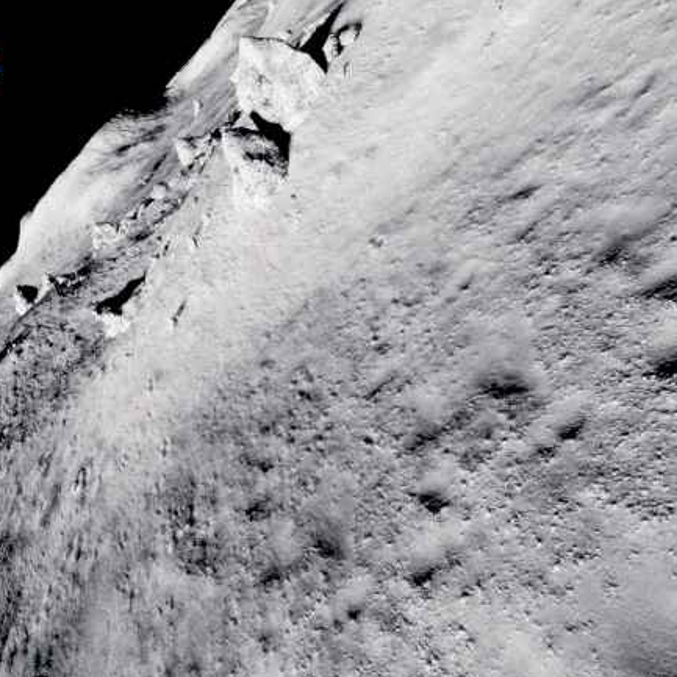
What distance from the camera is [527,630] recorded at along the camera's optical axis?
4963 millimetres

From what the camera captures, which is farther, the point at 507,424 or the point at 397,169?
the point at 397,169

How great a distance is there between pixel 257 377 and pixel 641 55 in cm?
1195

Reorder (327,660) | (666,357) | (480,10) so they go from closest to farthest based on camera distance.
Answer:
1. (666,357)
2. (327,660)
3. (480,10)

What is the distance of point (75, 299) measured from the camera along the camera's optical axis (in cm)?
5287

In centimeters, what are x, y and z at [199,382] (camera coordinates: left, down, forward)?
(490, 157, 1833)

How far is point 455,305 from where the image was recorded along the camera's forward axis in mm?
9273

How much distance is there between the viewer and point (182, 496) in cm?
1476

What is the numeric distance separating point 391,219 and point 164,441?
1119 centimetres

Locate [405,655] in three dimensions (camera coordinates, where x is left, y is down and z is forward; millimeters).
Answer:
(-866, 4015, 6209)

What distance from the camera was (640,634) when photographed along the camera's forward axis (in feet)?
13.4

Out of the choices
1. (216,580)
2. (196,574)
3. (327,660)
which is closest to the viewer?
(327,660)

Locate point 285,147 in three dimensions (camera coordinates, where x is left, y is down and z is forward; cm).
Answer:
(200, -744, 1991)

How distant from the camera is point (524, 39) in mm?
11780

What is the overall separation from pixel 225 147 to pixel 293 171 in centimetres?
280

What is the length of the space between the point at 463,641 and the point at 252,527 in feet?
21.3

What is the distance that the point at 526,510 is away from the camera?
227 inches

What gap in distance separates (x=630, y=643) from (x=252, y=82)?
21589 mm

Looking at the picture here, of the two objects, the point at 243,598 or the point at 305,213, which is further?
the point at 305,213

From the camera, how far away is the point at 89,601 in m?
15.7

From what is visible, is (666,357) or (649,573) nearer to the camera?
(649,573)

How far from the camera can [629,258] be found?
6.36m

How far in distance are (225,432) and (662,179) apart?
12351mm
